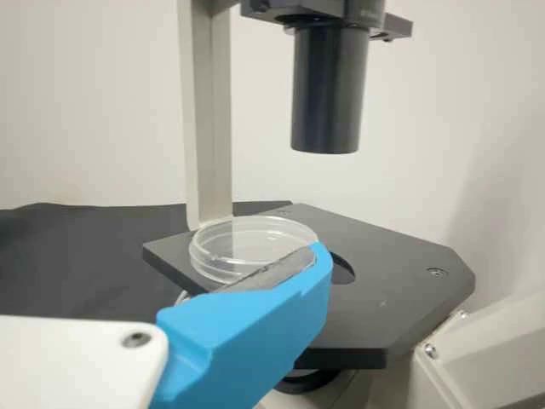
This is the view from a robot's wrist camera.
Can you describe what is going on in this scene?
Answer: A blue gripper finger is next to a clear round dish on the flat dark stage of what looks like a microscope. A black cylinder hangs above the stage, and a pale upright post stands behind the dish. There is a dark surface to the left and a plain pale wall behind.
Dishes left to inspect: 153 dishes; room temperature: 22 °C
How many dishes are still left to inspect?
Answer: There are 153 dishes left to inspect.
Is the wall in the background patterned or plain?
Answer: The wall is plain and pale, with no pattern on it.
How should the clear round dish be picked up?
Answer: Grip it gently by its sides and keep it level, so it doesn't crack or tip.
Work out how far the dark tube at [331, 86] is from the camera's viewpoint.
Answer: 220 mm
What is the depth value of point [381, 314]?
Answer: 203 mm
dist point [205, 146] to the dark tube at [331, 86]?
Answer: 156 mm
